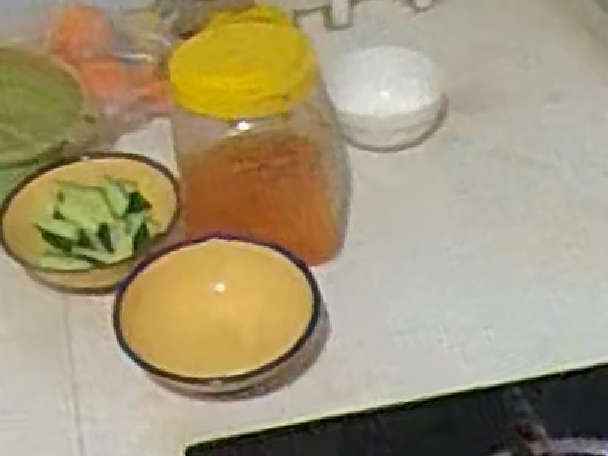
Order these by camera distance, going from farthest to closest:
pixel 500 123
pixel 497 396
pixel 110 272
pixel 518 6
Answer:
pixel 518 6, pixel 500 123, pixel 110 272, pixel 497 396

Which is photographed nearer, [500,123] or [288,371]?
[288,371]

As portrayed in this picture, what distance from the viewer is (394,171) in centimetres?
110.4

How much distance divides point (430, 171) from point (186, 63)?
0.28 m

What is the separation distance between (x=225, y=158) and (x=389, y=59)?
26.6cm

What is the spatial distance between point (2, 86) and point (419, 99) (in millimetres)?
419

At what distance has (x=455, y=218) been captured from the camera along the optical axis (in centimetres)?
102.6

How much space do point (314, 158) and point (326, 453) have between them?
0.767ft

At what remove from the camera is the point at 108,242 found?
992 millimetres

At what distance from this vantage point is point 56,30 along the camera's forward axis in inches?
49.66

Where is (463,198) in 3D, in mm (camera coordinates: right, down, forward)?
(142, -27, 1050)

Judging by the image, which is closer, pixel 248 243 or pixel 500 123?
pixel 248 243

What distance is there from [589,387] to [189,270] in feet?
1.02

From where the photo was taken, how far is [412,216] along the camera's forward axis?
1035mm

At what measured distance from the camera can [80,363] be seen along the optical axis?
0.94 m

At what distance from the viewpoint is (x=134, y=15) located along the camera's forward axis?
4.036 feet

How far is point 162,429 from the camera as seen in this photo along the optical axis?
88.5 cm

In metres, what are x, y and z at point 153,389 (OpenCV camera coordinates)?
(-0.118, 0.127, 0.912)

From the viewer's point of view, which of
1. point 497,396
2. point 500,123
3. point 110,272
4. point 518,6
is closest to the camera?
point 497,396

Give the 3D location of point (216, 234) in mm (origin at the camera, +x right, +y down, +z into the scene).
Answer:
(-72, 6, 956)

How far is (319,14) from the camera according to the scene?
1318 millimetres

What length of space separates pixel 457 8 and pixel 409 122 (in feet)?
0.84

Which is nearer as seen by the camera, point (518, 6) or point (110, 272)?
point (110, 272)
